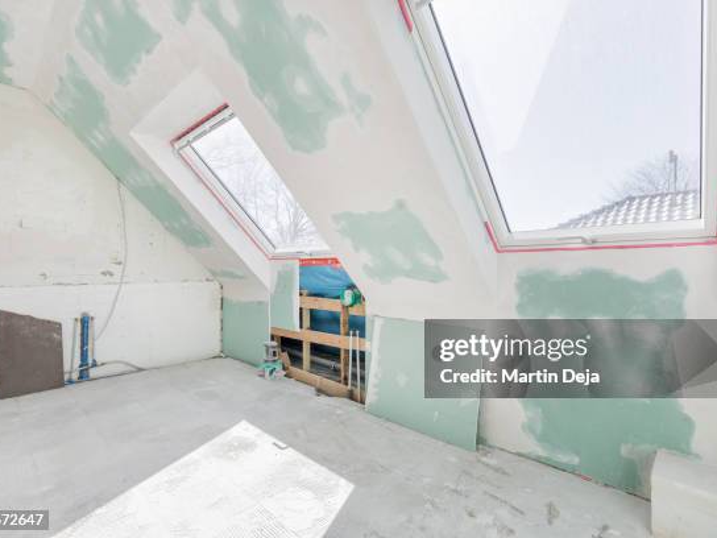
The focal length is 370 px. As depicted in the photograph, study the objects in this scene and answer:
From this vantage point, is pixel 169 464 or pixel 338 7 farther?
pixel 169 464

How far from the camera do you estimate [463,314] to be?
2.25m

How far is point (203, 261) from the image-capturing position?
4.05 meters

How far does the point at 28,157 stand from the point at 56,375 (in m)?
1.87

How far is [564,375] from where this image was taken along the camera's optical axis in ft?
6.47

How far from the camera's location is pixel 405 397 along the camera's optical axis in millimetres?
2471

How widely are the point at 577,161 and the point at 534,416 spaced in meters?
1.35

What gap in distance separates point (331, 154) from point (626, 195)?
53.5 inches

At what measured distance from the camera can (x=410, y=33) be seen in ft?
4.70

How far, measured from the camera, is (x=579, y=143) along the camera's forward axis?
61.7 inches

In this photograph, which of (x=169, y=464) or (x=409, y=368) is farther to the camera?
(x=409, y=368)

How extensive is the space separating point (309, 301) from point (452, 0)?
2.49 m

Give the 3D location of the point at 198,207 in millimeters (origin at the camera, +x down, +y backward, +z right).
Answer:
(-522, -3096, -1369)

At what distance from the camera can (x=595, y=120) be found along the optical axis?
4.88ft

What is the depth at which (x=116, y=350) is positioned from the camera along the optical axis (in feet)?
11.6

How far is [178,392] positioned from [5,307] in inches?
61.4

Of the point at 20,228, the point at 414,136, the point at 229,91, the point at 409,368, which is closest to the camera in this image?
the point at 414,136

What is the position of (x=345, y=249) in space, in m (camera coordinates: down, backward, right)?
(-0.12, -2.39, -0.08)

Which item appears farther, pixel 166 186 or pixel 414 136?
pixel 166 186

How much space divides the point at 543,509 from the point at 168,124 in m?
3.24

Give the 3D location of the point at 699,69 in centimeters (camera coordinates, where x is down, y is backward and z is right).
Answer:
(-66, -124, 113)

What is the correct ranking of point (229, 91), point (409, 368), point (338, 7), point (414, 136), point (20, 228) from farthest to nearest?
1. point (20, 228)
2. point (409, 368)
3. point (229, 91)
4. point (414, 136)
5. point (338, 7)

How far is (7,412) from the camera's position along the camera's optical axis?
261 cm
